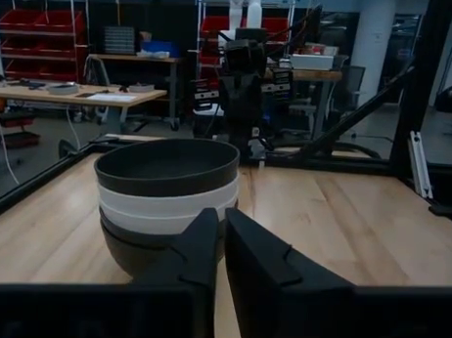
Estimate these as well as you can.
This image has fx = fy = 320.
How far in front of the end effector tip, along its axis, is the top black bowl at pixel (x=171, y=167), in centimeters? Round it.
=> 28 centimeters
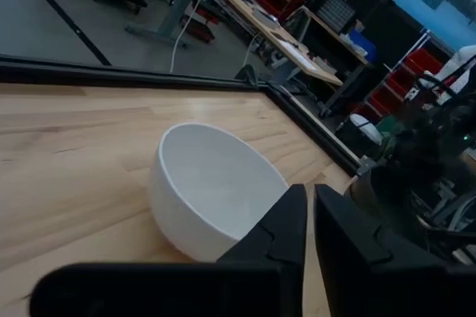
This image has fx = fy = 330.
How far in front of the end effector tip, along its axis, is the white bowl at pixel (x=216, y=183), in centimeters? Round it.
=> 22 centimeters
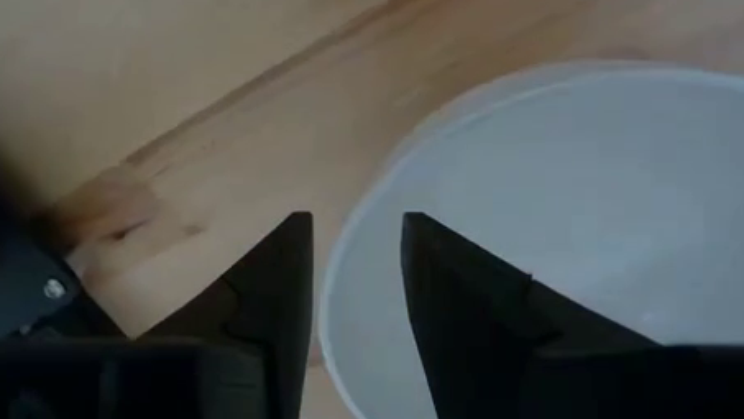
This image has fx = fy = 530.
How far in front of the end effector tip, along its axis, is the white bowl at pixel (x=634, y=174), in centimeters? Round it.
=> 6 centimeters
